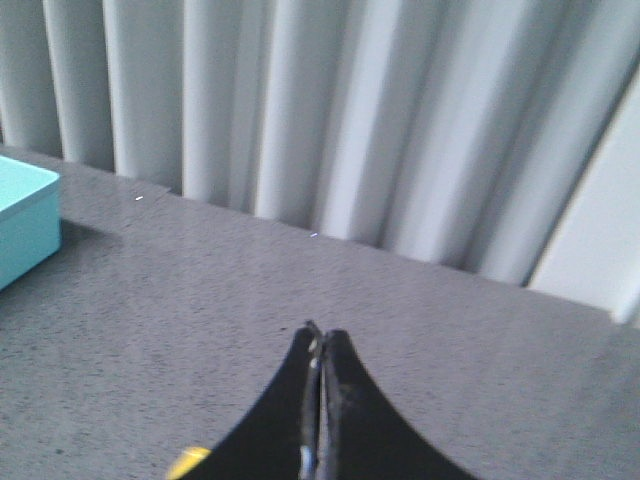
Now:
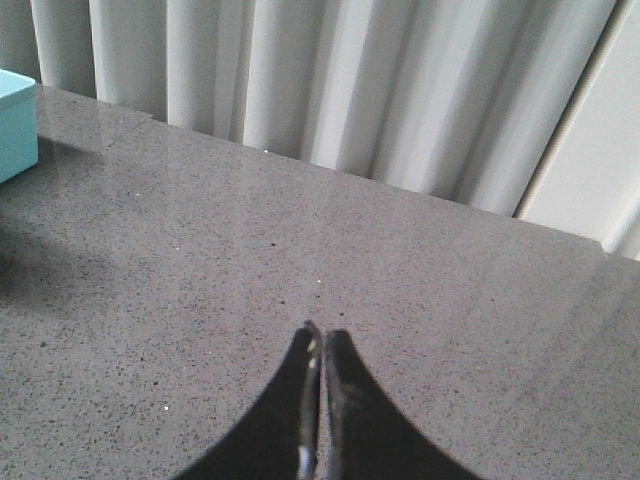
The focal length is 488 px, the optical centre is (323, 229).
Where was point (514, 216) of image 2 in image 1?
[524, 286]
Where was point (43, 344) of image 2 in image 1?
[59, 451]
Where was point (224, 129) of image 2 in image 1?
[238, 200]
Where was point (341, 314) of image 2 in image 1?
hidden
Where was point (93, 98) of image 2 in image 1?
[113, 173]
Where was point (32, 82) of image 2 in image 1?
[56, 177]
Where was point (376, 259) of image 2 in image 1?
[385, 341]
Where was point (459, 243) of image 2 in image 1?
[468, 319]
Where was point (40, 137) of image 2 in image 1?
[62, 221]
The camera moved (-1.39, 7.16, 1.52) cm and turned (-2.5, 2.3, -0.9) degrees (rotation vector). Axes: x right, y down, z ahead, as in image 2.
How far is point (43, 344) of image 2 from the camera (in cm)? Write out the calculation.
Same point in image 1: (59, 451)
Lens distortion: small
Corrected for the turn = (59, 451) rotated by (2.5, -2.3, 0.9) degrees = (35, 426)
Shift in y = 426 - 344 = 82 px
Pixels from centre = 426 - 229 = 197 px
Depth = (focal length * move down - pixels from centre * move ahead) / shift = (488 * 7.16 - 197 * 1.52) / 82 = (3494.08 - 299.44) / 82 = 3194.64 / 82 = 39.0 cm
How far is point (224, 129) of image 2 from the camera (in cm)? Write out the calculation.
Same point in image 1: (238, 200)
Lens distortion: small
Corrected for the turn = (238, 200) rotated by (2.5, -2.3, 0.9) degrees = (218, 177)
Shift in y = 177 - 129 = 48 px
Pixels from centre = 177 - 229 = -52 px
Depth = (focal length * move down - pixels from centre * move ahead) / shift = (488 * 7.16 - (-52) * 1.52) / 48 = (3494.08 - (-79.04)) / 48 = 3573.12 / 48 = 74.4 cm
